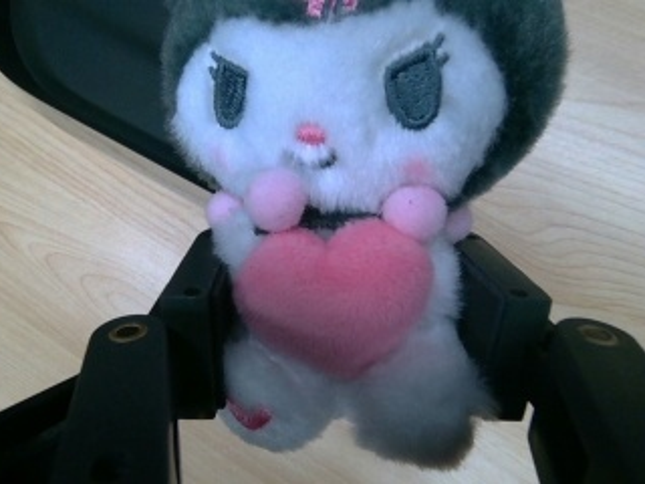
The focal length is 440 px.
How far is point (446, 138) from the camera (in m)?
0.073
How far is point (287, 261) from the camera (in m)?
0.077
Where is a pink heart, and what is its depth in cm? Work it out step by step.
Position in the image: (331, 295)
Opposite edges: (262, 244), (407, 332)
Apparent span = sqrt((407 - 262)**2 + (332 - 244)**2) = 170 px
Real span ~ 3.0 cm
Depth = focal length * real span / apparent span = 440 * 3.0 / 170 = 7.8 cm
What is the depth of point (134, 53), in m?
0.267
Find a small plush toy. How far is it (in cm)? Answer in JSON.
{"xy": [357, 107], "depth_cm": 7.0}
